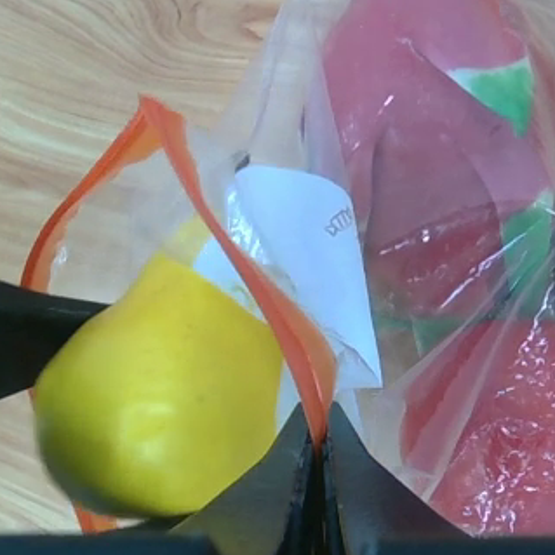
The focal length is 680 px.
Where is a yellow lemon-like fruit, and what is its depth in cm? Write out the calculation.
Location: (155, 399)
Edges: (70, 494), (250, 314)
Span in the image = sqrt((250 - 70)^2 + (494 - 314)^2) = 255 px
Real span: about 6.5 cm
Distance from the camera = focal length * real span / span in the image = 680 * 6.5 / 255 = 17.3 cm
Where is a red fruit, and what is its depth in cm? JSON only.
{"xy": [534, 402], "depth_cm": 21.5}
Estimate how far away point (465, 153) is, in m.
0.191
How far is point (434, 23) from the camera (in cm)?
19.3
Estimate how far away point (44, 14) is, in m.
0.336
